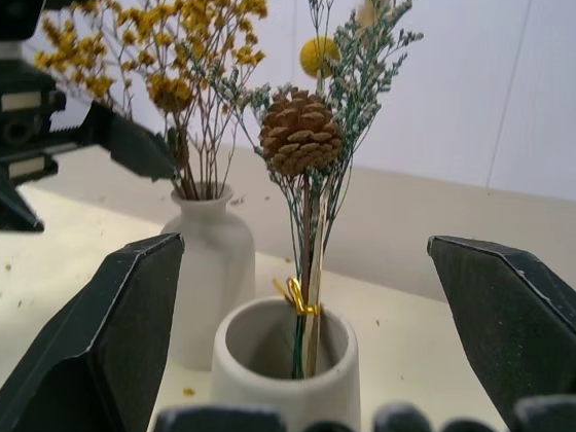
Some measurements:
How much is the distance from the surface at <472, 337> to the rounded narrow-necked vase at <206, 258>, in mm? 220
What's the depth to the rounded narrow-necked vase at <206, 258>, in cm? 28.5
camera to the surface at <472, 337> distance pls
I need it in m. 0.087
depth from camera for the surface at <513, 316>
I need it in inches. 2.9
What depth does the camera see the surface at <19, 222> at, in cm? 14.7
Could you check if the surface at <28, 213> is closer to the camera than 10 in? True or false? true
